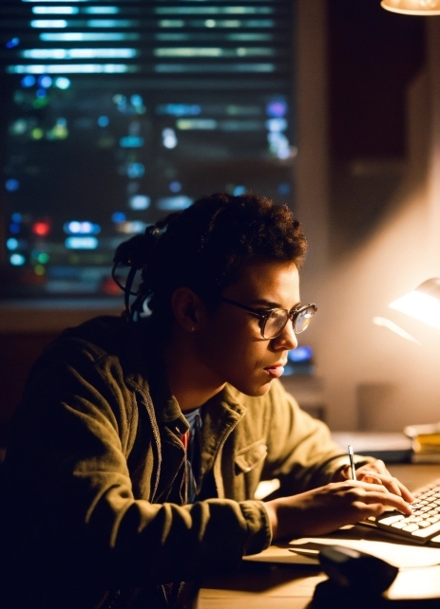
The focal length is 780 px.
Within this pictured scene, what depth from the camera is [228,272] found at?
1.44 meters

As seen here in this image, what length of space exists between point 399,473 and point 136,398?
2.39 ft

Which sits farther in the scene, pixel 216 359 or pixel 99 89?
pixel 99 89

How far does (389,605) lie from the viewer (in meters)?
1.05

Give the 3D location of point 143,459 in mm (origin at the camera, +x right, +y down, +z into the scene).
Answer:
(-141, 284, 1413)

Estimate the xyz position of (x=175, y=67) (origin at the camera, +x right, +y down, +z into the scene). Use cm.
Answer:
(-19, -100, 329)

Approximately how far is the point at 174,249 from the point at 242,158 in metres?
1.70

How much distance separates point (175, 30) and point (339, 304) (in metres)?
1.34

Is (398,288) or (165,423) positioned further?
(398,288)

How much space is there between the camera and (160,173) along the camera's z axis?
3.32m

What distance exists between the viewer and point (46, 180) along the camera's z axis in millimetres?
3336

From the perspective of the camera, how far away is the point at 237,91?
3.33 m

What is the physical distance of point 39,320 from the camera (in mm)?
3146

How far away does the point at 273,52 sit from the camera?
130 inches

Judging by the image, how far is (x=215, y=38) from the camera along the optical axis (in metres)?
3.30

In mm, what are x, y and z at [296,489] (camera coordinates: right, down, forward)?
(168, 405, 1694)

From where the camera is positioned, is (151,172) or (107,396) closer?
(107,396)

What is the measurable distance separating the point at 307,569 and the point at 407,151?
2.23 m

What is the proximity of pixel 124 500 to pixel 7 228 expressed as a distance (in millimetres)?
2366

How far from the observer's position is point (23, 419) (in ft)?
4.35

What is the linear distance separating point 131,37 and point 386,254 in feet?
4.60
